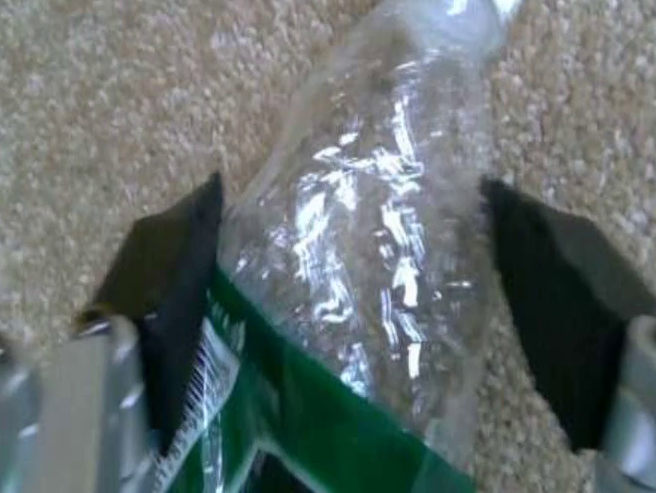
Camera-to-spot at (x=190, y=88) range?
It's about 182 mm away.

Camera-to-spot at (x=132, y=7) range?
It's about 196 mm away.

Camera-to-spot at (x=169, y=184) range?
It's about 179 mm away.

